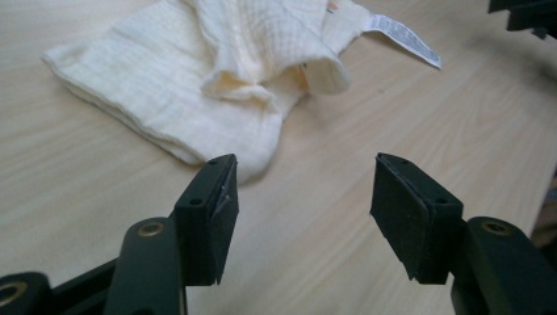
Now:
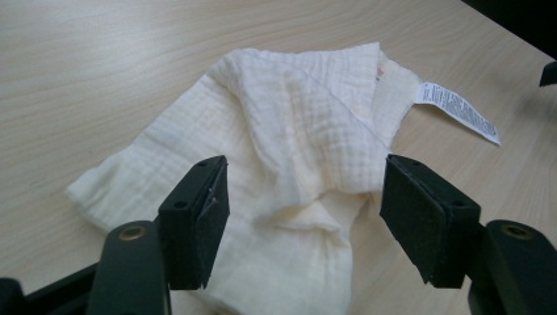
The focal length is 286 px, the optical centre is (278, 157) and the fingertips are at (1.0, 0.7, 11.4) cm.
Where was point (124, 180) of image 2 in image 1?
[92, 56]
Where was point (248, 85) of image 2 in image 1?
out of view
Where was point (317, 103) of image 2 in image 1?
[258, 2]
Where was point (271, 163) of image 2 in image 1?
[213, 40]
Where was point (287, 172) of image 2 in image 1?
[226, 46]
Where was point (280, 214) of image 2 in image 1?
[221, 81]
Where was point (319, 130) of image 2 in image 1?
[259, 24]
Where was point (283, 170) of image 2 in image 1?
[223, 44]
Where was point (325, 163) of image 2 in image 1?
[265, 53]
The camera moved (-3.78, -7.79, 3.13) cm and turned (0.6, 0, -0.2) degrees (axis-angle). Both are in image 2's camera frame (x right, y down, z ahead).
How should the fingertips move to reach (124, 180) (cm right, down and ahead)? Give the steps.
In image 1: (92, 56)
Lens distortion: small
Corrected for the turn = (92, 56) rotated by (-0.6, 0, 0.2) degrees = (93, 59)
Disparity in y = 59 - 180 = -121 px
Pixels from centre = 59 - 157 = -98 px
Depth = (focal length * move down - pixels from centre * move ahead) / disparity = (286 * (-7.79) - (-98) * 3.13) / (-121) = (-2227.94 - (-306.74)) / (-121) = -1921.2 / (-121) = 15.9 cm
Right of the camera = (x - centre x) * depth / focal length = (124 - 278) * 15.9 / 286 = -8.6 cm
Down from the camera = (y - centre y) * depth / focal length = (180 - 157) * 15.9 / 286 = 1.3 cm
Offset = (right, down, depth) - fingertips = (-8.6, 1.3, 15.9) - (1.0, 0.7, 11.4) = (-9.6, 0.6, 4.5) cm
Would closing now pinch that exact spot? no
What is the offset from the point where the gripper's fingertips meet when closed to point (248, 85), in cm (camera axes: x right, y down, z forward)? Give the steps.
In image 1: out of view, so can't triangulate
Depth: about 18.9 cm
Right of the camera = (x - centre x) * depth / focal length = (248 - 278) * 18.9 / 286 = -2.0 cm
Down from the camera = (y - centre y) * depth / focal length = (85 - 157) * 18.9 / 286 = -4.8 cm
Offset = (right, down, depth) - fingertips = (-2.0, -4.8, 18.9) - (1.0, 0.7, 11.4) = (-3.0, -5.5, 7.5) cm
Would closing now pinch that exact spot? no
